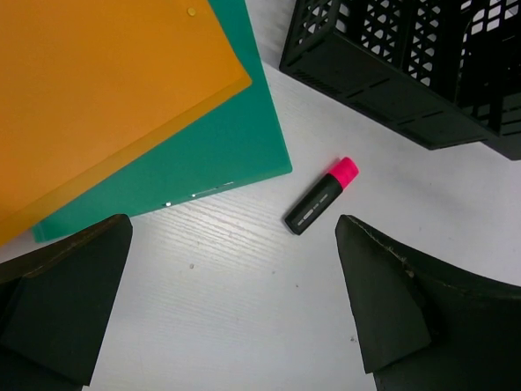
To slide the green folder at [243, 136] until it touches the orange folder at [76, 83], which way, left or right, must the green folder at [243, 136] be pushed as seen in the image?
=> Left.
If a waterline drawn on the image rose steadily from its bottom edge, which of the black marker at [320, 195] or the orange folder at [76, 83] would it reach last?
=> The orange folder.
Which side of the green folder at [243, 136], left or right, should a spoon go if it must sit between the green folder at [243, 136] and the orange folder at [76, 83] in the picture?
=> Left.
